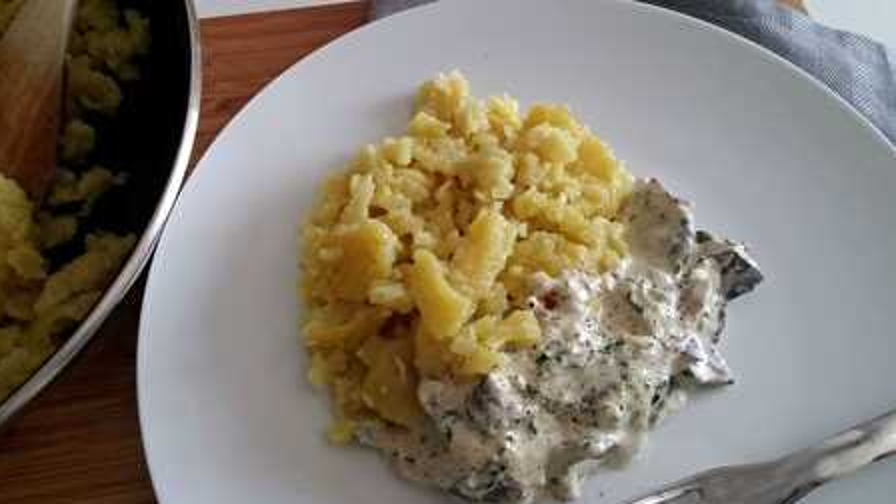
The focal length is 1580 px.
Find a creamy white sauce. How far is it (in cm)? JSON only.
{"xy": [583, 369], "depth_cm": 51.9}
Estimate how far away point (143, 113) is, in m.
0.602
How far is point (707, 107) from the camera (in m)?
0.608
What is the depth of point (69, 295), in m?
0.541
